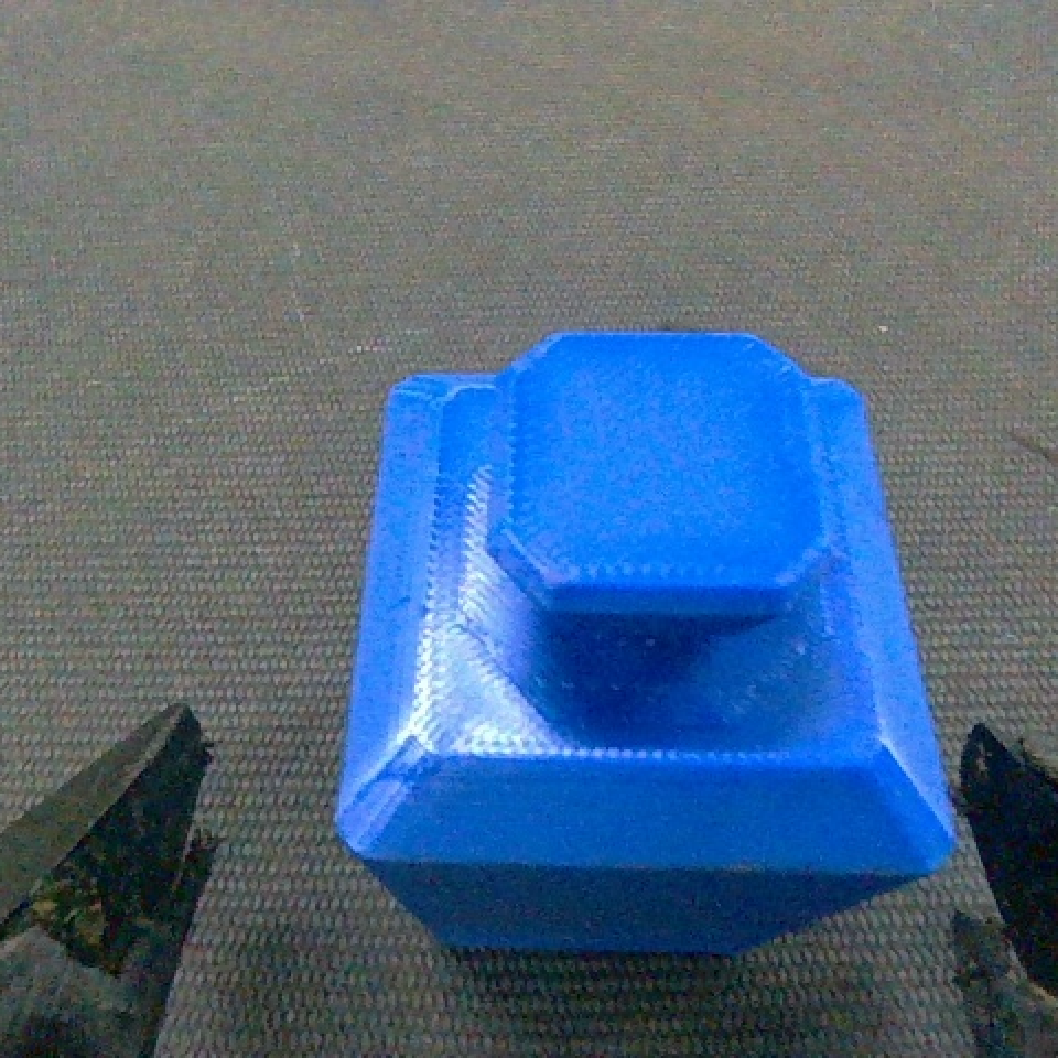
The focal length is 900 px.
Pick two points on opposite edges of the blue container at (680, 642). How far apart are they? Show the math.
Real span: about 4.6 cm
Edges: (360, 642), (913, 642)
Span in the image = 913 - 360 = 553 px
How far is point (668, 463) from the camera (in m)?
0.066
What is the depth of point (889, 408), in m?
0.173
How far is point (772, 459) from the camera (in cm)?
6.6
